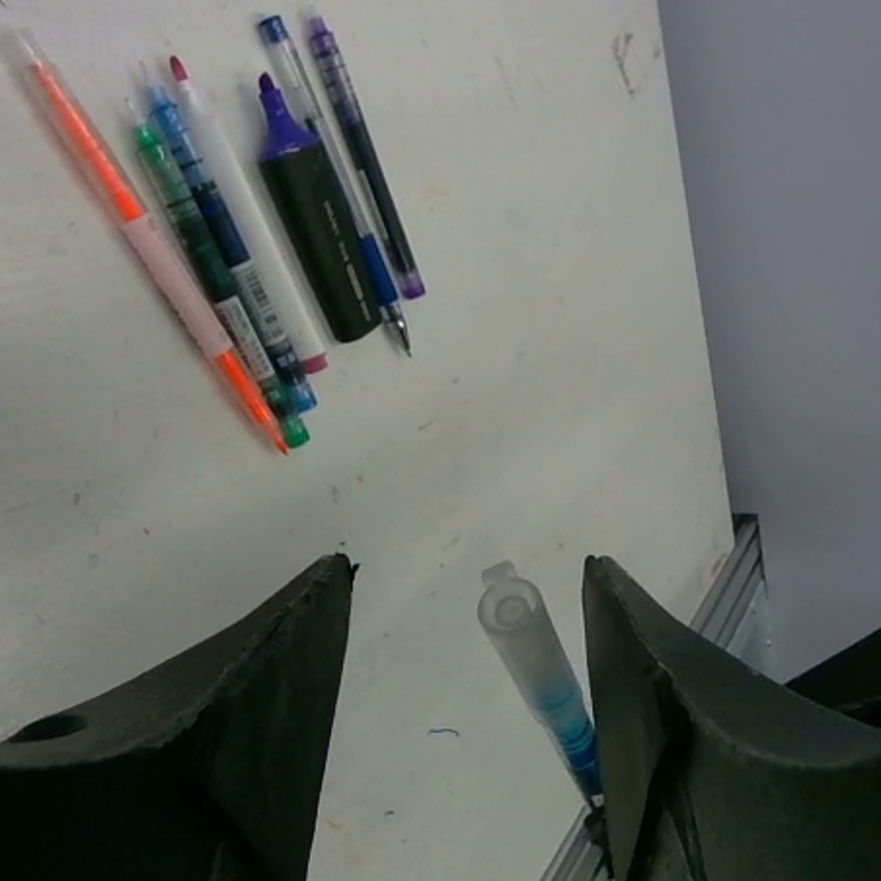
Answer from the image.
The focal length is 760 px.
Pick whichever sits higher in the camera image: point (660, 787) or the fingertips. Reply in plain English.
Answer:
In the camera image, the fingertips appear higher than point (660, 787).
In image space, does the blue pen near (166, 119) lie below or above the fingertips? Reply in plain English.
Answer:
The blue pen near (166, 119) appears above the fingertips in the image.
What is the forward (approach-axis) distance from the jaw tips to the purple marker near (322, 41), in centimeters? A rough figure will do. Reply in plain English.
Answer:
Along the tool axis, the purple marker near (322, 41) sits beyond the tool tip by 23 centimeters.
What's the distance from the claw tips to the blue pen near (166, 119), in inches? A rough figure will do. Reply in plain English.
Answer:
The blue pen near (166, 119) is located 7 inches from the end effector's fingertips.
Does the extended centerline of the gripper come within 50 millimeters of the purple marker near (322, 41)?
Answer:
no
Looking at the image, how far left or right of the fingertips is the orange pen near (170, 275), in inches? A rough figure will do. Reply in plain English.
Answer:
The side-to-side move that centers the gripper on the orange pen near (170, 275) is 4 inches to the left.
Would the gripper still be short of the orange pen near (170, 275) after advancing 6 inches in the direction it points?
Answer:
no
